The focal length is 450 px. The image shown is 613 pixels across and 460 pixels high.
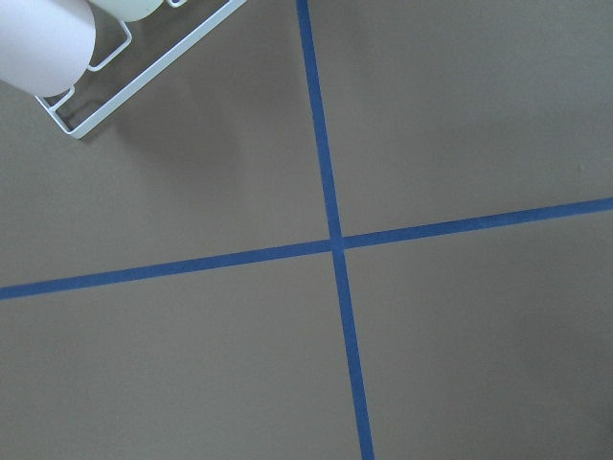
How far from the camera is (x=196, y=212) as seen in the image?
14.57 inches

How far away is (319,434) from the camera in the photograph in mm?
354

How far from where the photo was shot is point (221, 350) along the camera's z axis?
0.36 meters

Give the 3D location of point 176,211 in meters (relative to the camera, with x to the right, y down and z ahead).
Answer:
(-0.108, -0.018, 0.371)

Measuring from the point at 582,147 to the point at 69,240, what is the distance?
43.2cm

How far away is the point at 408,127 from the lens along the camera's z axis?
37.0 cm

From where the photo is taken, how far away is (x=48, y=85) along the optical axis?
0.29 meters

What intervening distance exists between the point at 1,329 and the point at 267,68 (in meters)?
0.31

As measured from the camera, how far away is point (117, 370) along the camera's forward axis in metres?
0.36

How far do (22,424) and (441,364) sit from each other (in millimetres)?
343

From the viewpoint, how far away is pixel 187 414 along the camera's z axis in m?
0.36

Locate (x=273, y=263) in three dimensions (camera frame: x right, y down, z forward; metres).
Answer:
(-0.027, 0.025, 0.365)

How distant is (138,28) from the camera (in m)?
0.38

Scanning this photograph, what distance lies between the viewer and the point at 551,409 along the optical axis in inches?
13.75

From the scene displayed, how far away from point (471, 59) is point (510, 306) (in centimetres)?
20.6

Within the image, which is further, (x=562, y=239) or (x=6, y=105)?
(x=6, y=105)

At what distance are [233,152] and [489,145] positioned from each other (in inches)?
8.36

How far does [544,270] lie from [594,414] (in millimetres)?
118

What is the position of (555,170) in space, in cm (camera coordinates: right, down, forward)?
(20.3, -5.1, 36.4)

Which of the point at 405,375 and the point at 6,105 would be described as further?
the point at 6,105
